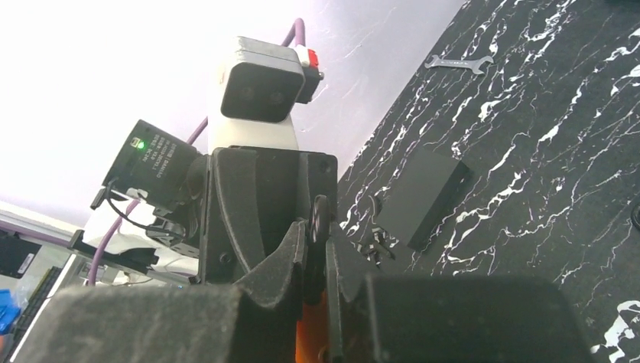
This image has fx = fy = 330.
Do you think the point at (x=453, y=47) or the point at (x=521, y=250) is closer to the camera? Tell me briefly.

The point at (x=521, y=250).

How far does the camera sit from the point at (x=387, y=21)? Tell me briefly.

Somewhere near 0.769 m.

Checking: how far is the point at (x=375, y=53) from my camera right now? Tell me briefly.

Roughly 0.789 m.

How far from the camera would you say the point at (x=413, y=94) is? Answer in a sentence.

It's about 0.735 m away.

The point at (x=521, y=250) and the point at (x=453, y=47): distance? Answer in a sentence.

The distance is about 0.471 m.

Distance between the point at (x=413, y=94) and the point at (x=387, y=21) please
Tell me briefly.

Straight line: 0.188 m.

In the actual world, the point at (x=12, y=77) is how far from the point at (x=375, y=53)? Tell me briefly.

Straight line: 0.723 m.

